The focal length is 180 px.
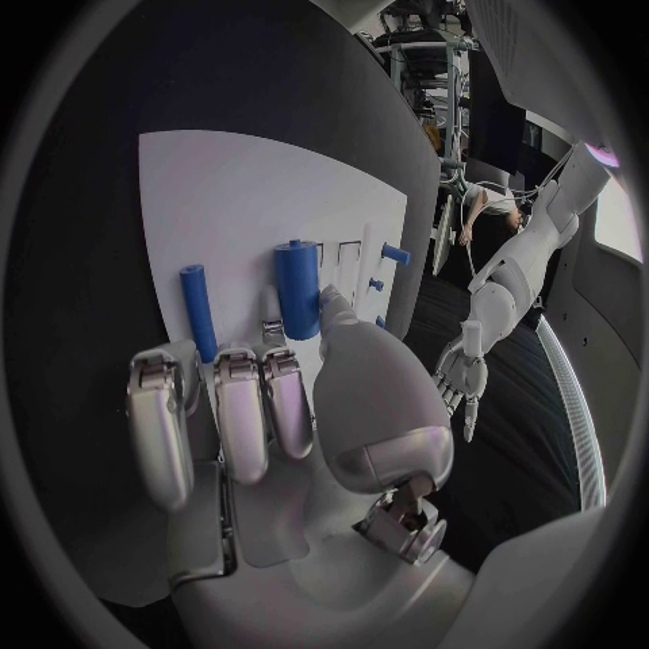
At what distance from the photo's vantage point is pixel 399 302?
48.2 centimetres

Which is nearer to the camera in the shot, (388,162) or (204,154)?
(204,154)

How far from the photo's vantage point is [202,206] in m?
0.085

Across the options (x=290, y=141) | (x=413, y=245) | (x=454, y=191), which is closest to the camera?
(x=290, y=141)

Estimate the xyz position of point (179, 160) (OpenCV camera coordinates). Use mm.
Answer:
(-77, -72, 66)

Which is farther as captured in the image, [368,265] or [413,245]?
[413,245]

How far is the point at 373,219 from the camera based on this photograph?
9.04 inches

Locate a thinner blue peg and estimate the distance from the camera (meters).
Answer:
(198, 308), 0.089 meters

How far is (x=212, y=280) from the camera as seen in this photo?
0.348ft

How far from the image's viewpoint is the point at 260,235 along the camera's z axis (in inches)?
4.81

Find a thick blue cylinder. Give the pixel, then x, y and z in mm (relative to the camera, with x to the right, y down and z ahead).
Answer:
(298, 287), at (-16, -21, 129)

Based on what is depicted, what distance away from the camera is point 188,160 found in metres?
0.070

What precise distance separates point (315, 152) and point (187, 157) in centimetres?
10.6

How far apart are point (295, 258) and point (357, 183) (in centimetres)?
12.9

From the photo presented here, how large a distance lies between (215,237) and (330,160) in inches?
4.77

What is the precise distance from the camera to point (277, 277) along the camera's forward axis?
0.132m

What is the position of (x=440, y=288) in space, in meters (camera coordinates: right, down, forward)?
(1.452, -0.342, 1.889)

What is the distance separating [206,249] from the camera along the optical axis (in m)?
0.096

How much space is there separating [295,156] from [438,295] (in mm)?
2145
